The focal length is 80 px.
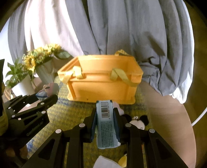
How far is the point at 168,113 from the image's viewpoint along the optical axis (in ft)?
0.83

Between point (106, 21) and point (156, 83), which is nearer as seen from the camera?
point (106, 21)

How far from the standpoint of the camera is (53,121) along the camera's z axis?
9.59 inches

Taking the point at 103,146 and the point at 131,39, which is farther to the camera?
the point at 131,39

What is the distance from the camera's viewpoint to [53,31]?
1.124 ft

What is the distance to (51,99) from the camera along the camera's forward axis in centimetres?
12.5

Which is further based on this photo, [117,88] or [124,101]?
[124,101]

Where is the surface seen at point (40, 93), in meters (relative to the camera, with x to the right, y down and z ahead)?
(-0.139, 0.009, 0.131)

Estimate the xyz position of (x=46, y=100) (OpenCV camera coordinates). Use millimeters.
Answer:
(-103, 21, 113)

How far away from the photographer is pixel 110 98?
309 mm

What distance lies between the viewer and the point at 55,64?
51.9 centimetres

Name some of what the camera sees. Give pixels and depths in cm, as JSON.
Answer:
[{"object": "round wooden table", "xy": [168, 110], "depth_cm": 26.8}, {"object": "black-eared plush toy", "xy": [137, 121], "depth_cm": 19.5}, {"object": "light-blue tissue pack", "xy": [105, 123], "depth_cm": 9.9}]

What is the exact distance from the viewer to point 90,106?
1.006ft

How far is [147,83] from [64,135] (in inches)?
18.95

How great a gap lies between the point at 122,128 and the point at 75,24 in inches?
19.89

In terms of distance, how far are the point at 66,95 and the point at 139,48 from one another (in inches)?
18.45

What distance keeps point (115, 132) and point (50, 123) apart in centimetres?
27.8

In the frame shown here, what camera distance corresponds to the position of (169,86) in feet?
0.98
